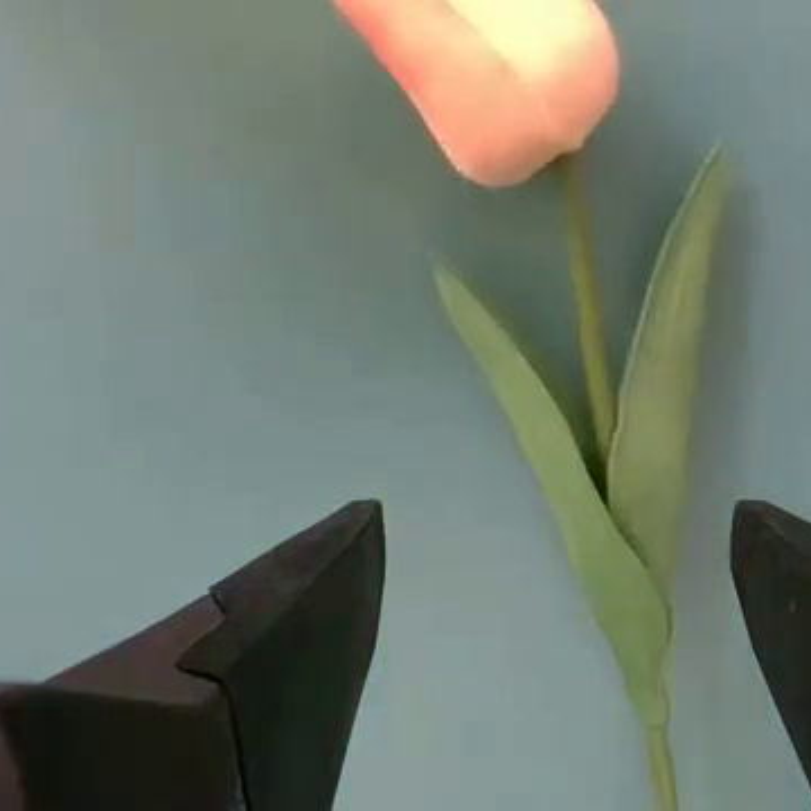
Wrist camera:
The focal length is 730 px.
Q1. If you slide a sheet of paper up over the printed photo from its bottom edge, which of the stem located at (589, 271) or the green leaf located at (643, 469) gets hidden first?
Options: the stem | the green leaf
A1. the green leaf

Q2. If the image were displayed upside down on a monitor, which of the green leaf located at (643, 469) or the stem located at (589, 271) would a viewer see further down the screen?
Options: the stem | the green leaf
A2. the stem

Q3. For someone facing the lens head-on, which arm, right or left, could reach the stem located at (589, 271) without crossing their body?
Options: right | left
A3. left

